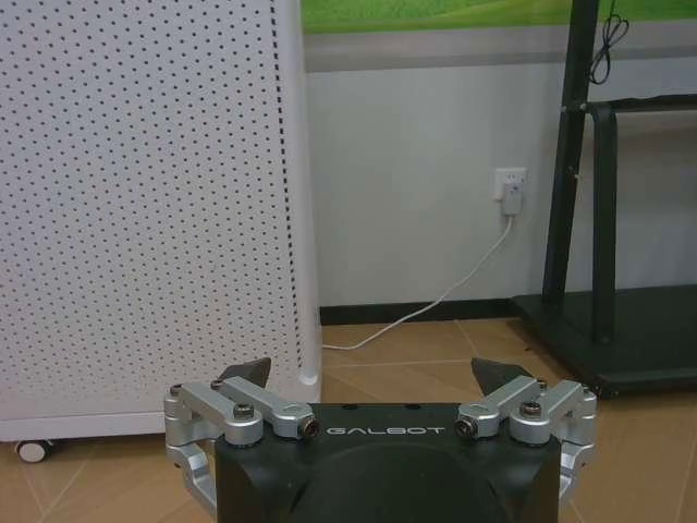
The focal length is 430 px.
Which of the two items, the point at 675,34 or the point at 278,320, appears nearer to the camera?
the point at 278,320

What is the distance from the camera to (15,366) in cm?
69.9

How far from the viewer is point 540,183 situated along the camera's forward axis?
1.158 metres

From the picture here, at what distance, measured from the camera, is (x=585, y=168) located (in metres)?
1.145

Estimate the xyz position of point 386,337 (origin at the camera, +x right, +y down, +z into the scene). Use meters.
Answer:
(0.098, 0.193, 1.178)

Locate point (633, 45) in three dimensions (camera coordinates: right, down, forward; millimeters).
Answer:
(706, -554, 1063)

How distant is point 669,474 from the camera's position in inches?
27.29

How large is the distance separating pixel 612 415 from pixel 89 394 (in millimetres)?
960

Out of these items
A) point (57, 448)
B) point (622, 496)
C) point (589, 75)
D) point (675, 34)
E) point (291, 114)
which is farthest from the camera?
point (675, 34)

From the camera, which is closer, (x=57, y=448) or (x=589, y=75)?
(x=57, y=448)

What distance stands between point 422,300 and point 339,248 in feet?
0.937

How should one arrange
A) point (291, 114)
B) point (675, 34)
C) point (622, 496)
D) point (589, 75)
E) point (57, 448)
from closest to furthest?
point (291, 114) < point (622, 496) < point (57, 448) < point (589, 75) < point (675, 34)

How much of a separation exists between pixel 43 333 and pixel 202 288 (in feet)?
0.897

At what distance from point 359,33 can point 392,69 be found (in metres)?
0.115

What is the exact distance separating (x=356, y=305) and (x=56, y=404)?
749 millimetres

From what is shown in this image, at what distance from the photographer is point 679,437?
76.9cm

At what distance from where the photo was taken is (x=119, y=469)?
740 mm

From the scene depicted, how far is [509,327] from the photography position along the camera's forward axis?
1.205 m

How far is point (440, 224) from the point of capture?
1185 millimetres

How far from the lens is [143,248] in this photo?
25.47 inches

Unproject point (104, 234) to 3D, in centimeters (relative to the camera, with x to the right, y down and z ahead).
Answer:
(-36.9, -4.8, 63.9)

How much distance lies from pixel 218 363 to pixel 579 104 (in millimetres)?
916

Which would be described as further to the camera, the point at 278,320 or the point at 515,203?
the point at 515,203
